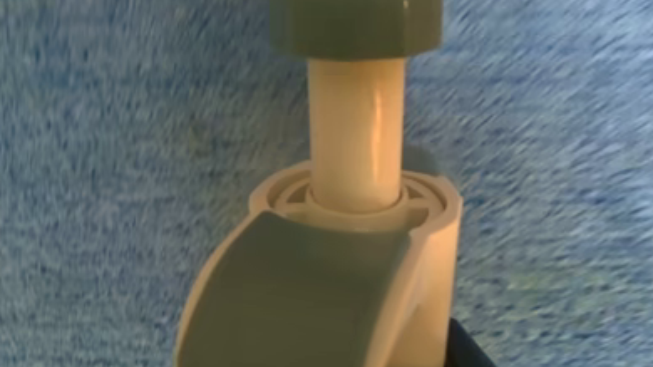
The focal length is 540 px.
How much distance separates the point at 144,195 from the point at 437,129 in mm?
77

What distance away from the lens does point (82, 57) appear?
13.3cm

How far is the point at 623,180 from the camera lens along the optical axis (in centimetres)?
12.8

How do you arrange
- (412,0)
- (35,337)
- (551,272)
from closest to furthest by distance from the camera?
(412,0)
(551,272)
(35,337)

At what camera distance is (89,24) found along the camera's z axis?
0.426ft

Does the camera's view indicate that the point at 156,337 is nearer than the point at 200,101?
No

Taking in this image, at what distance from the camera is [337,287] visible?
0.070 m

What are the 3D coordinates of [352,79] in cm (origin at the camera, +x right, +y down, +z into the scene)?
(0.3, -1.3, 7.0)

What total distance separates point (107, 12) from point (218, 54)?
0.028 meters

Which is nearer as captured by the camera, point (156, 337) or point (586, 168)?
point (586, 168)

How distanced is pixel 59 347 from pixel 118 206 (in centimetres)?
5.0

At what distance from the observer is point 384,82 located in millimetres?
71

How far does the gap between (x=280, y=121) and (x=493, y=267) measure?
6.5 centimetres

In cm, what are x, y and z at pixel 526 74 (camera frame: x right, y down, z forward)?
(4.6, -2.5, 12.3)

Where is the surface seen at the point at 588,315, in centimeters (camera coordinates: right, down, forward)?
(6.8, 3.4, 14.1)

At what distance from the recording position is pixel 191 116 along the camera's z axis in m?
0.135

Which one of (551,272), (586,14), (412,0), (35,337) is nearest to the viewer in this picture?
(412,0)

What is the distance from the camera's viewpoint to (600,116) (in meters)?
0.124

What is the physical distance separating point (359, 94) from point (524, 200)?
0.256ft

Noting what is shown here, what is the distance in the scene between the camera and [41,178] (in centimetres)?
14.5

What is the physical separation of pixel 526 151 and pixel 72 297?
0.422 feet

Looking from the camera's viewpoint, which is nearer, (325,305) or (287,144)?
(325,305)

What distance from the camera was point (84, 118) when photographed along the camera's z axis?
13.8 cm
